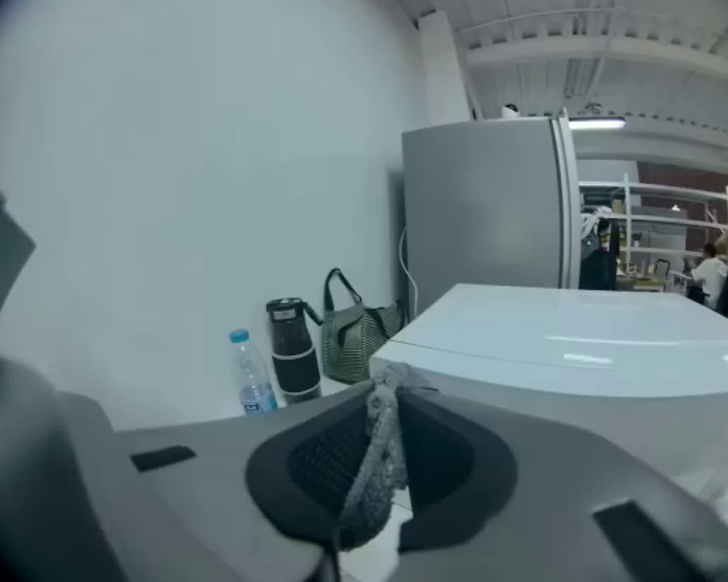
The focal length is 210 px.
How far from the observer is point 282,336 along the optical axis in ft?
1.237

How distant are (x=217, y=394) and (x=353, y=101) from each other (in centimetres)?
90.4

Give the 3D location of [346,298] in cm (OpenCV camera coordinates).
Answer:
(-5.1, 2.0, 61.6)

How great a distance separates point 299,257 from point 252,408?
33.1 cm

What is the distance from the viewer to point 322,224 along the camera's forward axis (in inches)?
21.39

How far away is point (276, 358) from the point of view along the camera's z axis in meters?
0.379

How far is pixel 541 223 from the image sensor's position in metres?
0.486

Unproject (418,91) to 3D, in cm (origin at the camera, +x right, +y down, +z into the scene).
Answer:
(28.9, -116.2, 93.3)

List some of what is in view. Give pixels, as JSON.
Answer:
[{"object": "grey cloth", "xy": [374, 470]}]

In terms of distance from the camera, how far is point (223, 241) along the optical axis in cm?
36.8

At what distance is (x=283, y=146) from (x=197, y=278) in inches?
13.67

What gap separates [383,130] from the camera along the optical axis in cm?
71.0

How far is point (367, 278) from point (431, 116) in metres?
1.058

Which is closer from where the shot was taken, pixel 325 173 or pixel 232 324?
pixel 232 324

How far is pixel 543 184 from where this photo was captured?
1.504 feet

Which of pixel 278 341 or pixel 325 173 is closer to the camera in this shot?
pixel 278 341

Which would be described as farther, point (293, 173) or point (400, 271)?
point (400, 271)

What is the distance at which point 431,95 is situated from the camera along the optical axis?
0.939m
